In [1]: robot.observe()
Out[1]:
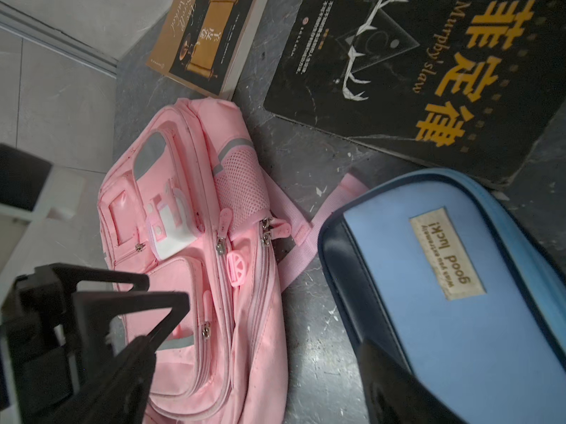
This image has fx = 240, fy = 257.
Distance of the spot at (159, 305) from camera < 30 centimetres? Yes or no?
Yes.
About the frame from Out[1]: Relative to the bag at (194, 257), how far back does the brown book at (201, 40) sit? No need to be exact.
7 centimetres.
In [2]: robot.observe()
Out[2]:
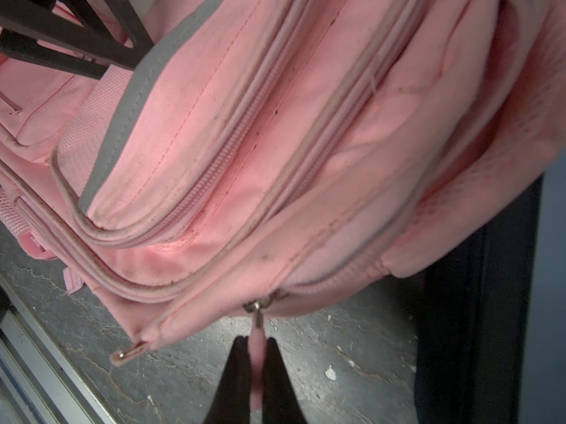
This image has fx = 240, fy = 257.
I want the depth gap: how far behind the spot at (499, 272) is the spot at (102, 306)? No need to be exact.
8 centimetres.
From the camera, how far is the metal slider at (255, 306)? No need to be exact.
9 centimetres.
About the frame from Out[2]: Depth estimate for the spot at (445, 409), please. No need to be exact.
14 centimetres.
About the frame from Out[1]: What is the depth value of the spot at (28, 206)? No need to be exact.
12 centimetres.
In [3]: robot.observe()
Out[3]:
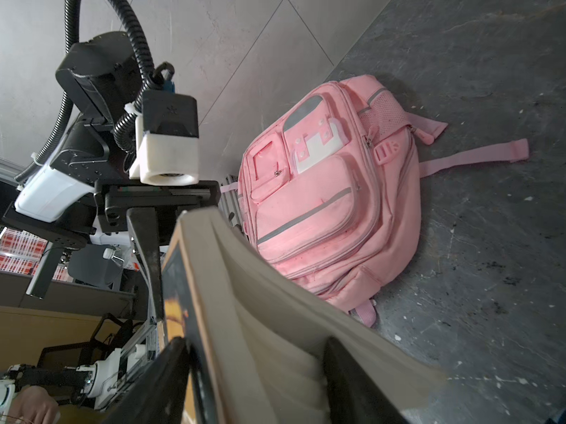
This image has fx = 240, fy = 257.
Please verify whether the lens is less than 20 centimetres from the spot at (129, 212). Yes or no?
Yes.
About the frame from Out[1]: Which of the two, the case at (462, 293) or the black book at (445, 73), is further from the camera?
The black book.
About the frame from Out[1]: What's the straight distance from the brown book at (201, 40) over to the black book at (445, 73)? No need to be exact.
32 centimetres.
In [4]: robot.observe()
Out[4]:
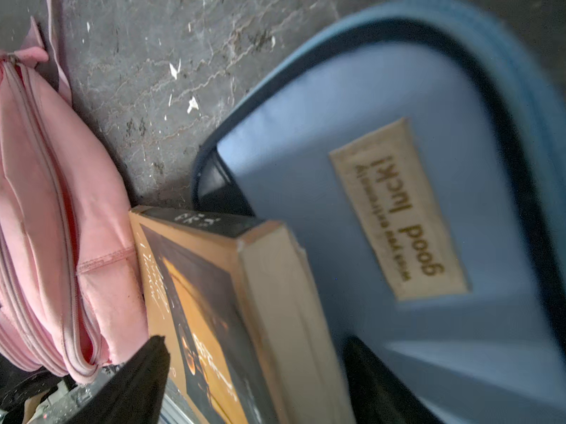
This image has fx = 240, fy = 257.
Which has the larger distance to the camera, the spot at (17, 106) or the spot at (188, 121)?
The spot at (17, 106).
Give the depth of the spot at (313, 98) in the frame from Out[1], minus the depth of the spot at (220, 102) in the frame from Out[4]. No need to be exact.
10 centimetres.
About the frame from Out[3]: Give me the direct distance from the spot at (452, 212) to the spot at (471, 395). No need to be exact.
20 centimetres.
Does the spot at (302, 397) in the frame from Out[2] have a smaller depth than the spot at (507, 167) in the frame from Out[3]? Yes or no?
Yes.
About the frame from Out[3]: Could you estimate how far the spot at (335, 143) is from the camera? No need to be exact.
45 centimetres.
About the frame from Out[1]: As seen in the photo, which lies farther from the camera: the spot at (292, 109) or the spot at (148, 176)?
The spot at (148, 176).
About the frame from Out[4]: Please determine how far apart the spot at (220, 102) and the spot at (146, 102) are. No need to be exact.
8 centimetres.
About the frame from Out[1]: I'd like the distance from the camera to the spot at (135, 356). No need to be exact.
8 centimetres.
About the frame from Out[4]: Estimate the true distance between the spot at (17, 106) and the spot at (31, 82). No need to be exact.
3 centimetres.
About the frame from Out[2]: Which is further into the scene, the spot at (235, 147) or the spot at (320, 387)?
The spot at (320, 387).
